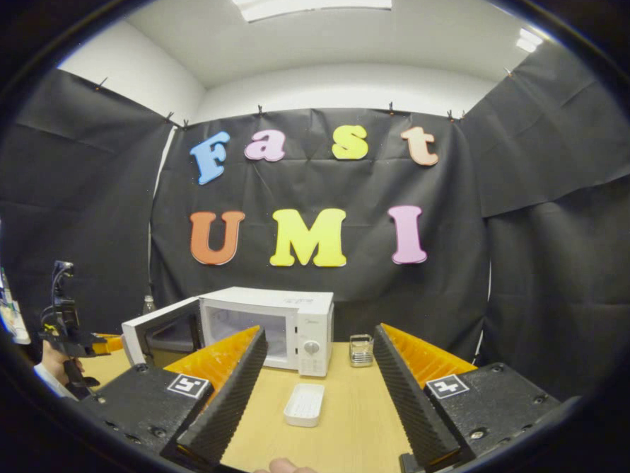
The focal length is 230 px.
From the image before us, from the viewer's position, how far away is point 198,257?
3.458 feet

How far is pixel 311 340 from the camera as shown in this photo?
54.7cm

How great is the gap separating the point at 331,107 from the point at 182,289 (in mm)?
1457

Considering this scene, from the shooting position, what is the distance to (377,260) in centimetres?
101.5

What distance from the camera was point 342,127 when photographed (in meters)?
1.163

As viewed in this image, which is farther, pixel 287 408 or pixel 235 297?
pixel 235 297

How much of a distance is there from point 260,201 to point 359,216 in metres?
0.512

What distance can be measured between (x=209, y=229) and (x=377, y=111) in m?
1.251

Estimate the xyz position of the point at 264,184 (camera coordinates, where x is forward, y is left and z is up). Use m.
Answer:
(1.158, 0.271, 0.315)

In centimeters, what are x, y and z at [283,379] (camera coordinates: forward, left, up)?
(52.8, 9.1, -46.3)

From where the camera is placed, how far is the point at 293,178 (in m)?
1.145

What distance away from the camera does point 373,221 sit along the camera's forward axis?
3.486 feet

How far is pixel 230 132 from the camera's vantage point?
1218mm

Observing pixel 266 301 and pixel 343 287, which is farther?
pixel 343 287

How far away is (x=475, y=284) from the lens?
0.911 metres

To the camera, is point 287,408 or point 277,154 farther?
point 277,154

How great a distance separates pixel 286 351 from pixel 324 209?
0.750 meters

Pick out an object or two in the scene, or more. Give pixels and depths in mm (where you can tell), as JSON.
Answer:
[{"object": "small glass holder", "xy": [361, 350]}, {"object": "microwave", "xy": [283, 319]}, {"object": "dish", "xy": [304, 404], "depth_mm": 359}]
